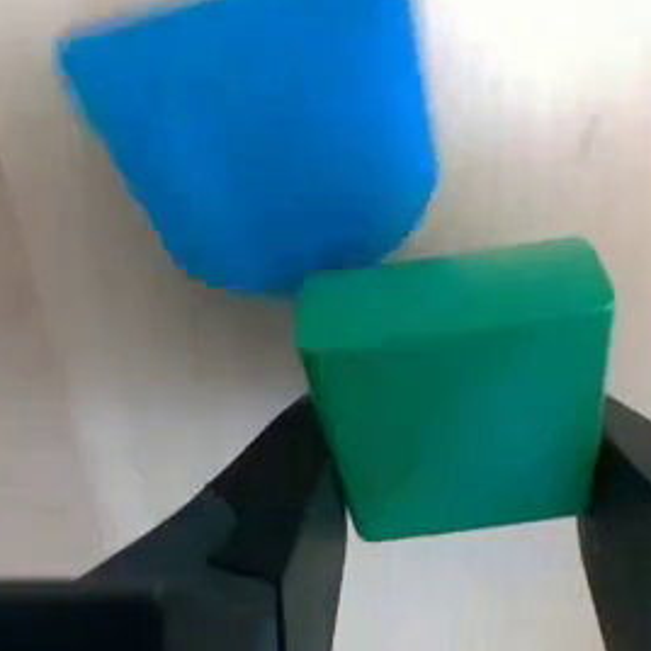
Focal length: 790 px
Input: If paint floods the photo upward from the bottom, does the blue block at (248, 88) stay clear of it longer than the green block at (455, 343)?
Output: yes
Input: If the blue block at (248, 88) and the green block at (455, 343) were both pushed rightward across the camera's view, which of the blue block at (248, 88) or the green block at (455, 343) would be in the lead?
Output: the green block
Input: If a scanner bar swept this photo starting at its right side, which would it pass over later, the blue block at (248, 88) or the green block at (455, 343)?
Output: the blue block
